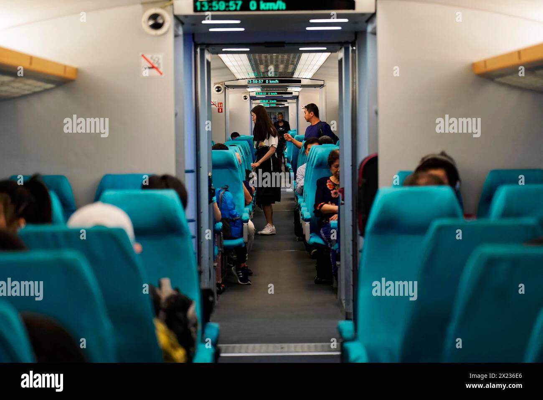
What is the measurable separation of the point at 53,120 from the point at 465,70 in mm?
3071

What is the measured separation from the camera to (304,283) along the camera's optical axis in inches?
271

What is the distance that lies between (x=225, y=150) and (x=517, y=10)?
3564mm

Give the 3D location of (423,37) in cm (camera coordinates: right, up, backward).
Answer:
(107, 115, -436)

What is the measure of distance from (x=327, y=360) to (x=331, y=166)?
105 inches

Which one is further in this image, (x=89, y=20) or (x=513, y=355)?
(x=89, y=20)

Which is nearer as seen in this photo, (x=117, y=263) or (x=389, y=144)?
(x=117, y=263)

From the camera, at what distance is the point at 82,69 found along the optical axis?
4594 mm

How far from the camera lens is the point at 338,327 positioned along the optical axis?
293cm

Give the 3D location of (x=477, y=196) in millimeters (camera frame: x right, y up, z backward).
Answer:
(1522, 26, -4555)

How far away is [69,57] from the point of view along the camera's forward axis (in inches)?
181

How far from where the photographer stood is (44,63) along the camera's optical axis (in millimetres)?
4160

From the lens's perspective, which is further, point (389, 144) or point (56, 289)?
point (389, 144)

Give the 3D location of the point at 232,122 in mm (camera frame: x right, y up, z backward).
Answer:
(-1049, 2103, -16750)

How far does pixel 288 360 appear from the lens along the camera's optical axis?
14.1 ft

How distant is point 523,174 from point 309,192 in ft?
10.3

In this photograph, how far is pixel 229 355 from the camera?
4.45 m

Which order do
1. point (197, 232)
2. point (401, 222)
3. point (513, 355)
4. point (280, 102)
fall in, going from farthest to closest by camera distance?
point (280, 102), point (197, 232), point (401, 222), point (513, 355)

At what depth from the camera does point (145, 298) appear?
2051 millimetres

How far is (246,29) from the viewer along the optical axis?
480 cm

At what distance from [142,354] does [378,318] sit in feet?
3.79

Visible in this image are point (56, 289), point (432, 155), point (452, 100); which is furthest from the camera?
point (452, 100)
